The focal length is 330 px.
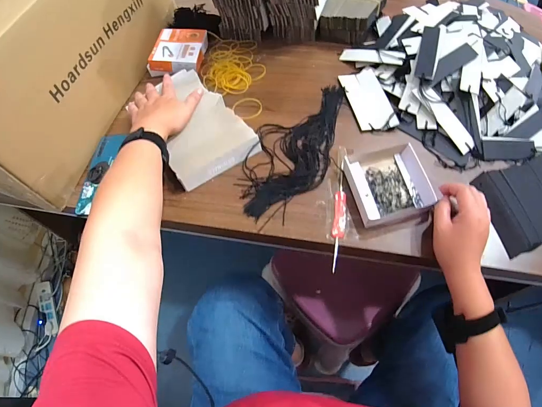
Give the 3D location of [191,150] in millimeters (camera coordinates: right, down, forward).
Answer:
(-116, -80, 474)

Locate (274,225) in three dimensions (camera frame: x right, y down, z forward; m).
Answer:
(0.005, 0.029, 0.435)

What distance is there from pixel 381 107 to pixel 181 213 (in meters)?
0.351

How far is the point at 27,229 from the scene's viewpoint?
3.548ft

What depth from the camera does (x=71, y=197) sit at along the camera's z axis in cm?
49.1

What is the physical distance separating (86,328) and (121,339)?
0.027m

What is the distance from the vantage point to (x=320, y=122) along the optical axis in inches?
19.71

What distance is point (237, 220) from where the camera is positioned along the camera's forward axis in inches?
17.35

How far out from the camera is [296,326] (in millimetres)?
789

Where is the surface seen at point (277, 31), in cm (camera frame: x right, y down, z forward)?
(2.1, -35.5, 61.2)

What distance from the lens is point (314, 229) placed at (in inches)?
16.79

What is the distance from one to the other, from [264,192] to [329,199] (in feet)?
0.295

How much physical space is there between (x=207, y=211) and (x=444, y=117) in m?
0.391

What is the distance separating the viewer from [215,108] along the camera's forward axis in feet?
1.640

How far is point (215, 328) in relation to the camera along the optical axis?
1.640 feet

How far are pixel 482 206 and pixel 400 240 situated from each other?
0.121 meters

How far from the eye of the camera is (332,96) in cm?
52.5
